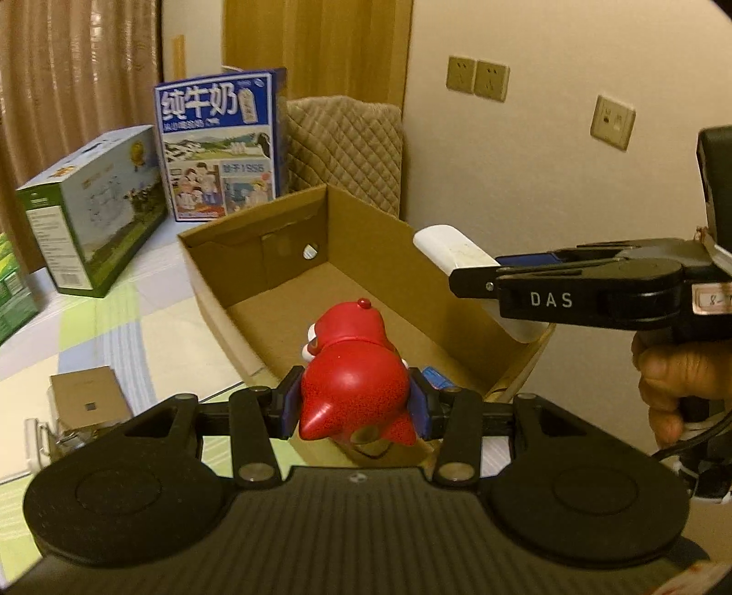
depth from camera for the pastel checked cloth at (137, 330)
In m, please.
0.392 meters
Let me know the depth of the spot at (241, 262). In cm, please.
41.3 centimeters
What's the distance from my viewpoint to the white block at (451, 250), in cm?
22.6 centimeters
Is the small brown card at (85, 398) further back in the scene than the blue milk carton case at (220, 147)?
no
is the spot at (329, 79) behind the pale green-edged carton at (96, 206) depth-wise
yes
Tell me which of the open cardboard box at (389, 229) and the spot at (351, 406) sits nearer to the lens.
the spot at (351, 406)
